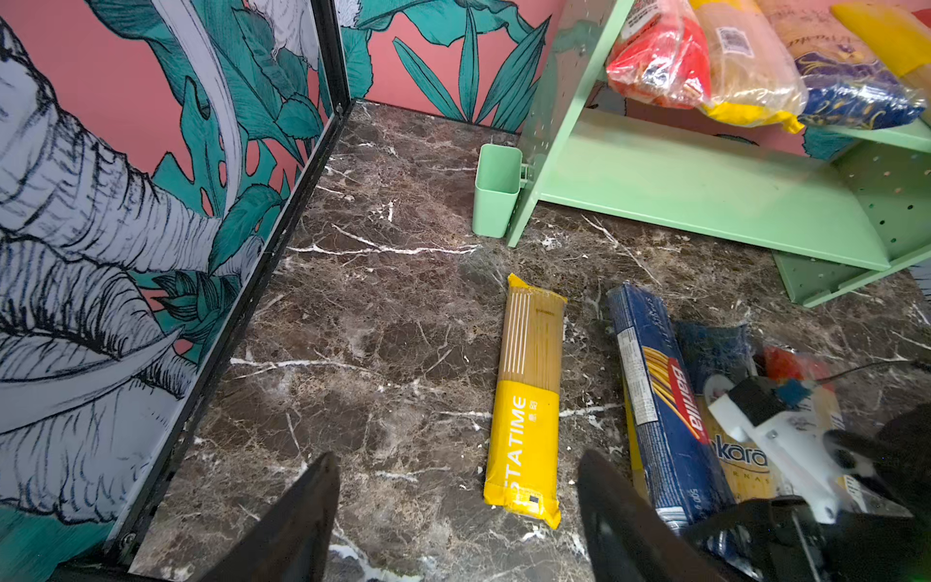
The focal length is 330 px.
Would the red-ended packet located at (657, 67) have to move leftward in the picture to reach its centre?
Yes.
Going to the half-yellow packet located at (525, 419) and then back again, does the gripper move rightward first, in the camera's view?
Yes.
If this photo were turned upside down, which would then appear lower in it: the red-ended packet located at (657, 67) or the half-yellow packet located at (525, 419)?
The red-ended packet.
